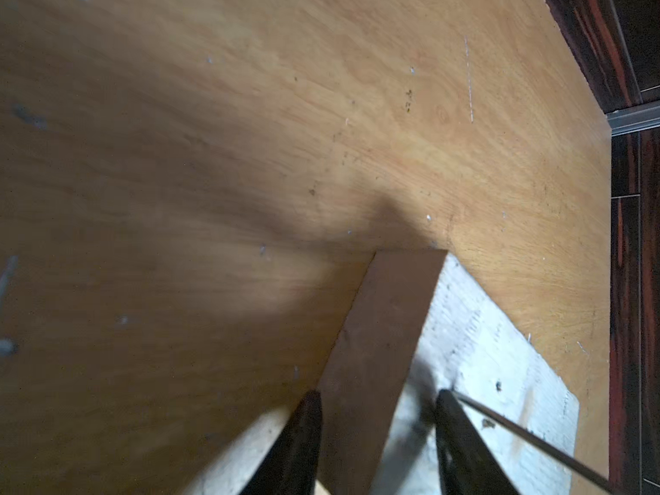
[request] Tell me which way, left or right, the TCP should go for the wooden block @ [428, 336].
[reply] right
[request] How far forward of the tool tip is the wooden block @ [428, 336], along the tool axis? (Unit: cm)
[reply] 0.7
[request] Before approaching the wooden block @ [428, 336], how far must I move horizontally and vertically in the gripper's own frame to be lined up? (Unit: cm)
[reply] 1.8 to the right, then 2.1 up
